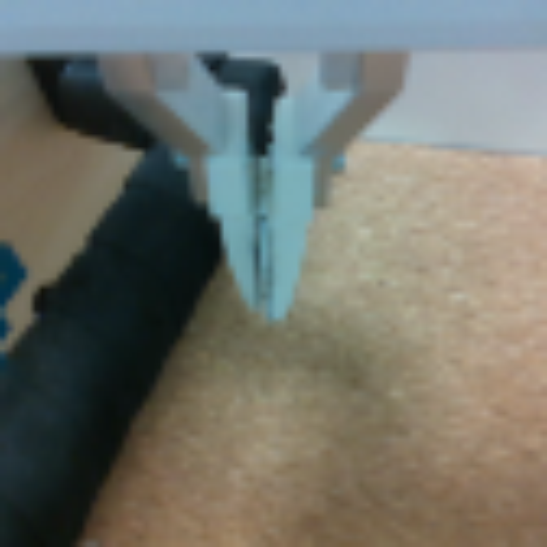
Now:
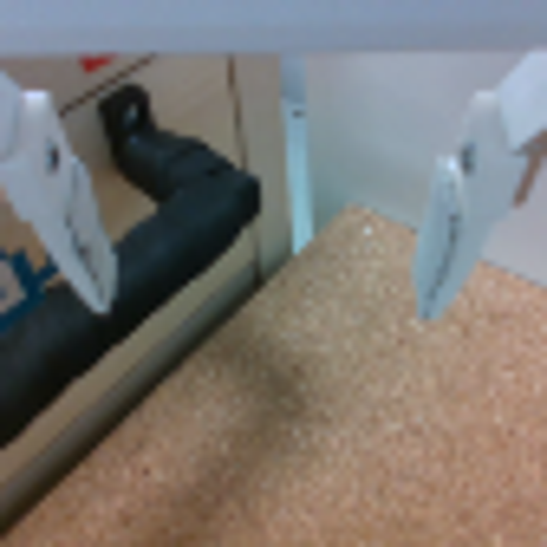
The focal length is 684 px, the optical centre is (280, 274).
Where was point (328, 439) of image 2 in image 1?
[196, 354]
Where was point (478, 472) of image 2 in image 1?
[358, 333]
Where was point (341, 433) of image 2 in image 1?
[209, 343]
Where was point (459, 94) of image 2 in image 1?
out of view
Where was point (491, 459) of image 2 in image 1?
[368, 316]
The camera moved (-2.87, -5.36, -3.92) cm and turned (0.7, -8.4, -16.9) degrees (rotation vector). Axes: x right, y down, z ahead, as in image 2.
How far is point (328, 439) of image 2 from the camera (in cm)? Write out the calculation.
In image 1: (196, 354)
Lens distortion: small
Without the rotation = (196, 354) rotated by (-0.7, 8.4, 16.9) degrees = (275, 349)
Shift in y = 349 - 439 = -90 px
Pixels from centre = 349 - 274 = 75 px
Depth = (focal length · move down - pixels from centre · move ahead) / shift = (684 · (-5.36) - 75 · (-3.92)) / (-90) = (-3666.24 - (-294)) / (-90) = -3372.24 / (-90) = 37.5 cm
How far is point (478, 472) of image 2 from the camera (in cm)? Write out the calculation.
In image 1: (358, 333)
Lens distortion: small
Without the rotation = (358, 333) rotated by (-0.7, 8.4, 16.9) degrees = (438, 379)
Shift in y = 379 - 472 = -93 px
Pixels from centre = 379 - 274 = 105 px
Depth = (focal length · move down - pixels from centre · move ahead) / shift = (684 · (-5.36) - 105 · (-3.92)) / (-93) = (-3666.24 - (-411.6)) / (-93) = -3254.64 / (-93) = 35.0 cm
